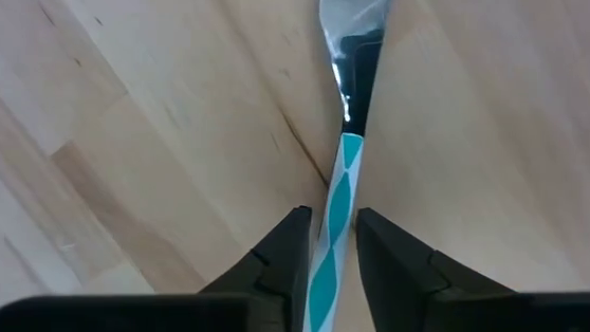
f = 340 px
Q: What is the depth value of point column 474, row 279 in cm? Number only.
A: 6.3
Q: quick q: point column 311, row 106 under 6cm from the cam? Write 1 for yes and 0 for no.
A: 0
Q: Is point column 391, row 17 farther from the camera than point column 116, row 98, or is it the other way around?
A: point column 116, row 98
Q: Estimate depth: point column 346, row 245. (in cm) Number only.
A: 11.2
